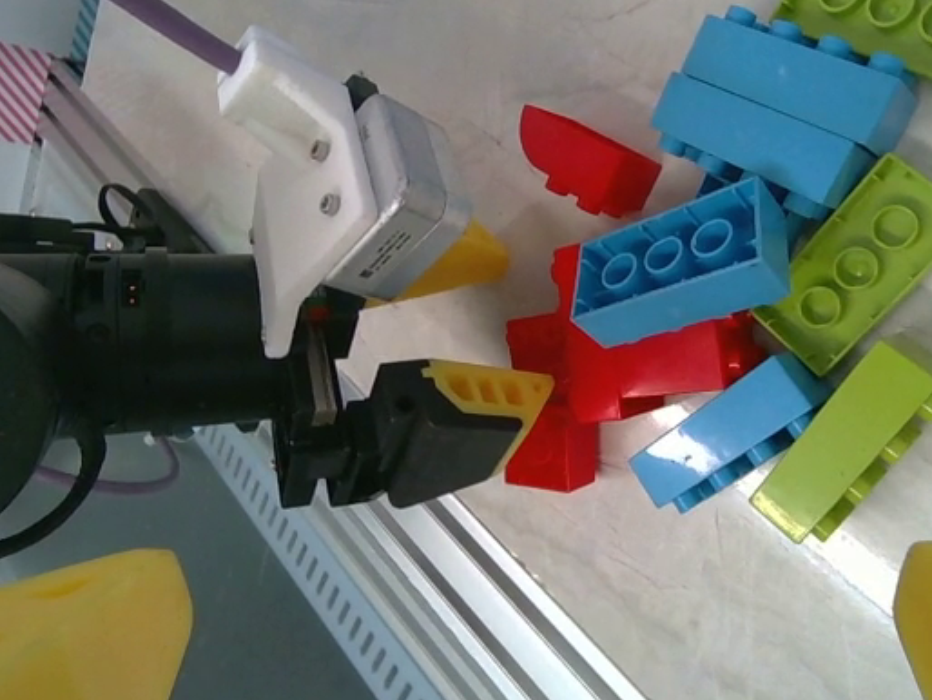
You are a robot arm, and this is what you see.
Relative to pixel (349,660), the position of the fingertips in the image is higher.
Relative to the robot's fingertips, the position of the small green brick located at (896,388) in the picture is higher.
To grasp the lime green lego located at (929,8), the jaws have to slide right.
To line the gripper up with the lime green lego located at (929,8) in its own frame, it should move 11.2 cm right and 6.2 cm up.
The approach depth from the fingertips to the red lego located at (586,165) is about 18.0 cm.
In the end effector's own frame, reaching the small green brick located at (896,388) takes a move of 9.8 cm right, 3.1 cm down and 9.7 cm forward.
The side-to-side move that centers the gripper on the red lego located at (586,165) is 1.8 cm right.
